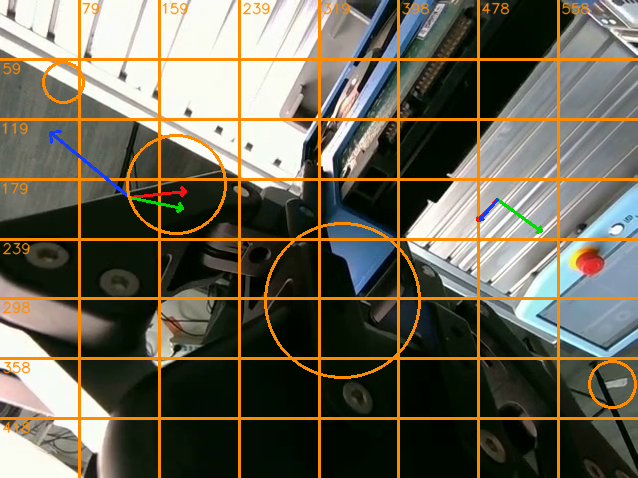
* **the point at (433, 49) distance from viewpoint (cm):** 10.7
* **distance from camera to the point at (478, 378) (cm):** 8.5
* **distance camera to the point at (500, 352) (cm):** 11.0
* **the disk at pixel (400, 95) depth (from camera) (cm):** 11.8
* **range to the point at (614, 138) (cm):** 47.0
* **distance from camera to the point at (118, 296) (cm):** 6.8
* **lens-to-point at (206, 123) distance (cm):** 47.0
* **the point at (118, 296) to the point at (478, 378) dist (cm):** 7.4
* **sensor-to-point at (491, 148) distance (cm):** 47.9
